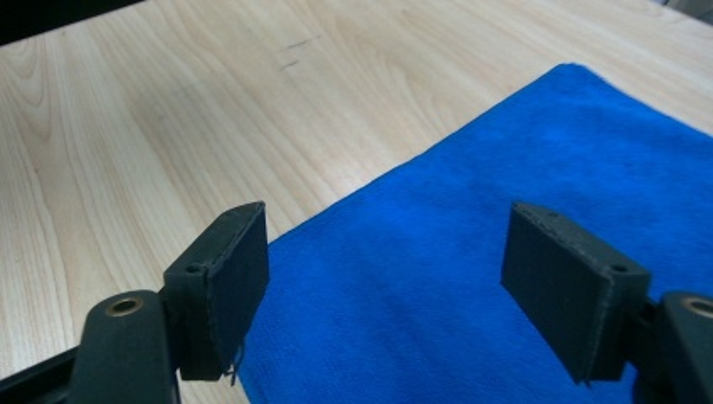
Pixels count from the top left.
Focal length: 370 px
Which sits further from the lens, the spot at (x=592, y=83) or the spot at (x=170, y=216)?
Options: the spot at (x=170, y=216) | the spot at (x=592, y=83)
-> the spot at (x=592, y=83)
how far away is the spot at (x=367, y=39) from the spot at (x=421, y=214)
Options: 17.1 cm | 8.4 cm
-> 17.1 cm
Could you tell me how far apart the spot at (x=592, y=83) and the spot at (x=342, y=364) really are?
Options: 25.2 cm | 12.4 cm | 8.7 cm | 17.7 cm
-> 25.2 cm
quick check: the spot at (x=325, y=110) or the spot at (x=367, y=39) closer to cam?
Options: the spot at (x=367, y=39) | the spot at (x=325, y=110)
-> the spot at (x=325, y=110)
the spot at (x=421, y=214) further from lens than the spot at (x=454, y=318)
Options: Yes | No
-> Yes
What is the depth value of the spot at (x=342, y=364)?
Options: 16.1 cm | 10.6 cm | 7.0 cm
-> 16.1 cm
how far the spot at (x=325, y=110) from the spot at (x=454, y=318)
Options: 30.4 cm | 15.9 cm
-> 15.9 cm
